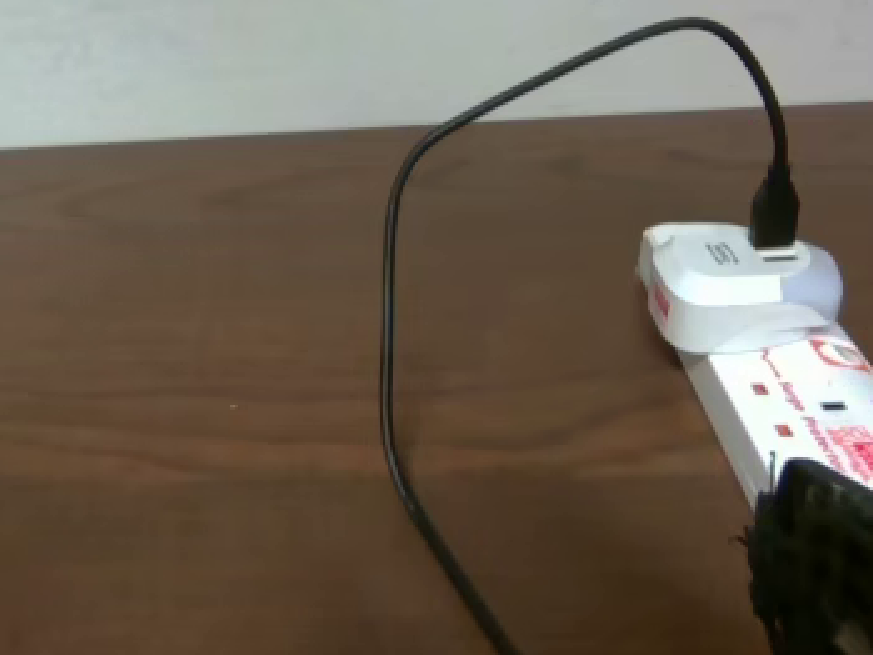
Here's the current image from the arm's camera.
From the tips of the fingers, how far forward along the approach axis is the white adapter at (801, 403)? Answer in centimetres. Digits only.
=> 17.9
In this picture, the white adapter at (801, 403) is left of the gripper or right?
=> right
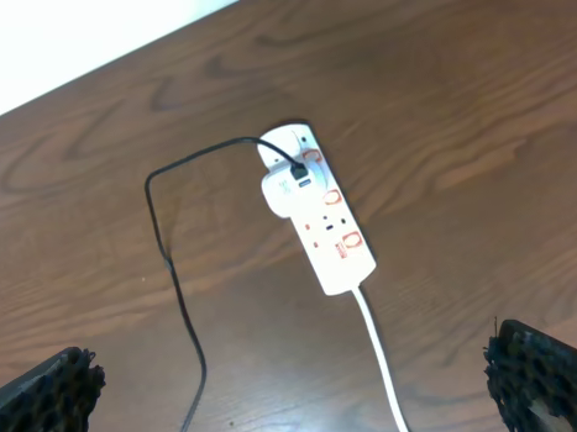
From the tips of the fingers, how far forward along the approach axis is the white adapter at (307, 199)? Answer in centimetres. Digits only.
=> 34.5
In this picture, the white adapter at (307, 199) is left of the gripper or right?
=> right
